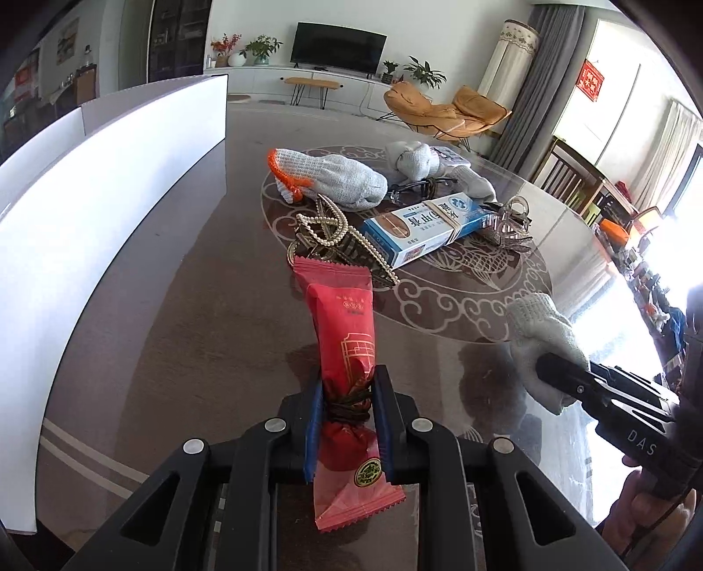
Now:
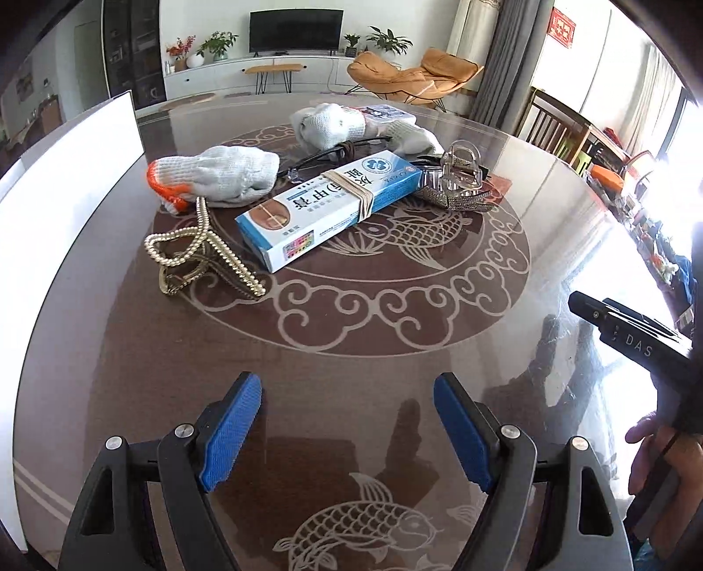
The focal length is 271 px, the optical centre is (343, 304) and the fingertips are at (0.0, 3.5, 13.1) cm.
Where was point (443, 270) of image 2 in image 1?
[499, 291]
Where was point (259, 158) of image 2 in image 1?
[374, 176]
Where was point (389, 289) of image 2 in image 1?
[469, 298]
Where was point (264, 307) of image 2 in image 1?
[384, 295]
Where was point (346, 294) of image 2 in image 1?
[443, 296]
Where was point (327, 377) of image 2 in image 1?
[439, 352]
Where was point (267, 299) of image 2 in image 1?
[389, 290]
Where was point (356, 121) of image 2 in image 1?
[435, 161]
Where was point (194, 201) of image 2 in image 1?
[312, 196]
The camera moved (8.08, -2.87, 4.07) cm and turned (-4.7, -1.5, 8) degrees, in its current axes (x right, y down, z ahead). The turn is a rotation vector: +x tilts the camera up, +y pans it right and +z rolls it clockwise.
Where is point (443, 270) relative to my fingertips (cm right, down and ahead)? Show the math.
In image 1: (499, 291)
Lens distortion: too large to triangulate
Depth by eye ≈ 18.4 cm
Right of the camera ≈ 7.1 cm
Down from the camera ≈ -2.5 cm
Offset = (right, down, depth) − fingertips = (7.1, -2.5, 18.4) − (0.0, 3.5, 13.1) = (7.1, -6.0, 5.3) cm
Between the fingers? no
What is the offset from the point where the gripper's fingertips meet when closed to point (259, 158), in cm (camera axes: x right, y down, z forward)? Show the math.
In image 1: (374, 176)
Lens distortion: too large to triangulate
Depth by eye ≈ 17.9 cm
Right of the camera ≈ -6.5 cm
Down from the camera ≈ -11.2 cm
Offset = (right, down, depth) − fingertips = (-6.5, -11.2, 17.9) − (0.0, 3.5, 13.1) = (-6.5, -14.7, 4.8) cm
Between the fingers? no
